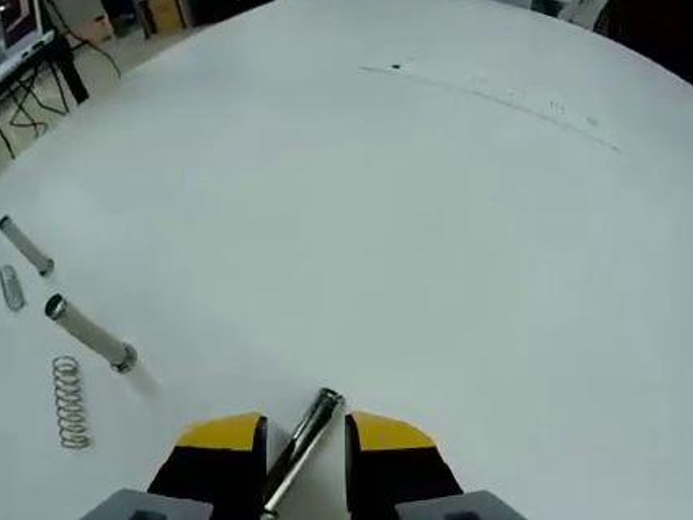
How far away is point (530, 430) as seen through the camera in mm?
119

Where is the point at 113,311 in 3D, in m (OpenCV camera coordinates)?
(-0.136, 0.030, 0.169)

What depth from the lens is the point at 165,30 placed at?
12.268 feet

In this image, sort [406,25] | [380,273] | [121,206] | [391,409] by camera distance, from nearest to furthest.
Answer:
[391,409] → [380,273] → [121,206] → [406,25]

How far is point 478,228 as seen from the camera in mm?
188

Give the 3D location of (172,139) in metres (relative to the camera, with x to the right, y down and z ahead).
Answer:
(-0.160, -0.116, 0.283)

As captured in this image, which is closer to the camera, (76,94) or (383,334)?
(383,334)

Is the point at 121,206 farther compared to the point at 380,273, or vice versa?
the point at 121,206

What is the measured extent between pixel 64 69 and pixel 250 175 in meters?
0.762

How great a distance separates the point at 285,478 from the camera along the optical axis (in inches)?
4.40

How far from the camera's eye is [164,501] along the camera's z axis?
0.050 metres

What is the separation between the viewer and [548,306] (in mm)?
154

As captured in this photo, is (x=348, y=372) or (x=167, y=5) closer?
(x=348, y=372)

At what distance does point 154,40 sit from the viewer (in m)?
3.593

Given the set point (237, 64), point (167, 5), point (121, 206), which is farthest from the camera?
point (167, 5)

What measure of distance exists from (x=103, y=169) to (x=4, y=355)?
20.4 centimetres

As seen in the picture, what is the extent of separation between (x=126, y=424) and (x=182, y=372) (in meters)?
0.041

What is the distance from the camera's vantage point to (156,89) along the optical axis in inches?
15.28

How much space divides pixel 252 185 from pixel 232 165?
0.034m

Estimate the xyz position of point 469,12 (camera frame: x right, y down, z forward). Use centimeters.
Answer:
(27.0, -49.1, 53.4)

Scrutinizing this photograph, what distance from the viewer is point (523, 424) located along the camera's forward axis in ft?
0.398

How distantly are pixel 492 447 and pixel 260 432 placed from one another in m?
0.093

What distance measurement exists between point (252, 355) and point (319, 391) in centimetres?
3.8
